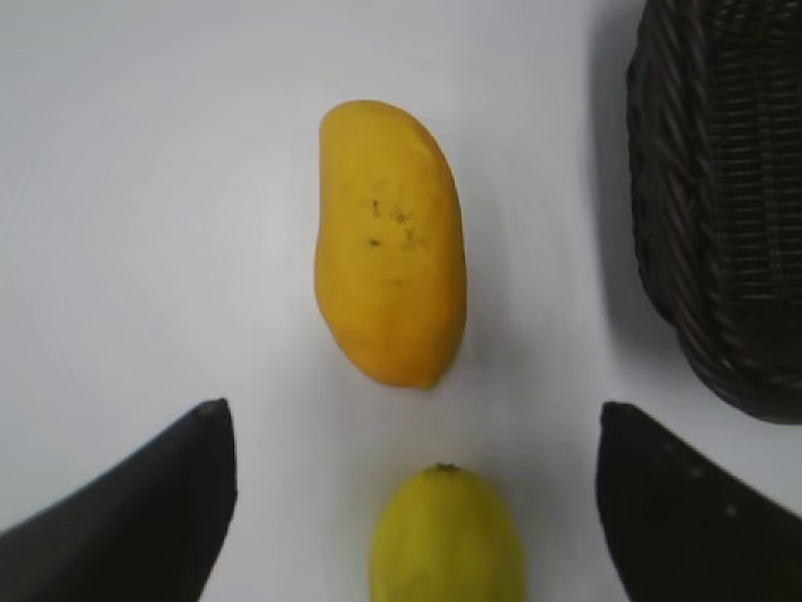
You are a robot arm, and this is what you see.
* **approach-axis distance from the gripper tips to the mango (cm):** 11.4
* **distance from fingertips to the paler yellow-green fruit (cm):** 10.7
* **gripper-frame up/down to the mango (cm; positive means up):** 0.9
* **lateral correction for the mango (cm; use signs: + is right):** -0.8
